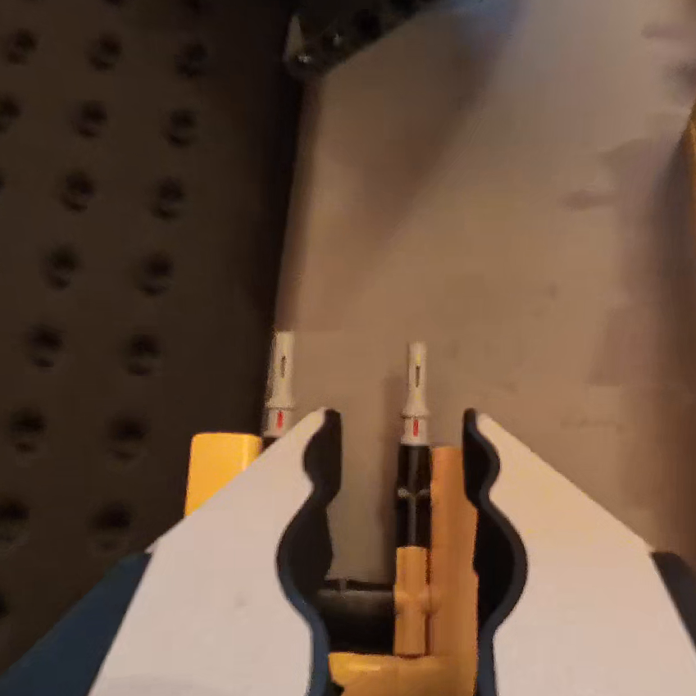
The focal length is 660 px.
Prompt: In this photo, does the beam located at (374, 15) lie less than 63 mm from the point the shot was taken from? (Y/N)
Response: N.

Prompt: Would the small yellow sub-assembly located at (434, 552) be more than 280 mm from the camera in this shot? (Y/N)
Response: N.

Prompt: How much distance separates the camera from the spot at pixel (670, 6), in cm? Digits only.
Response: 20.2

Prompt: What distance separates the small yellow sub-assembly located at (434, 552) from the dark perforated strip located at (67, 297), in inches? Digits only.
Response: 4.3

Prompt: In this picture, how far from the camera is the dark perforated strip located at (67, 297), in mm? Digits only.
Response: 175

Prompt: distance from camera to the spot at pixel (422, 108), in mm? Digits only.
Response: 206

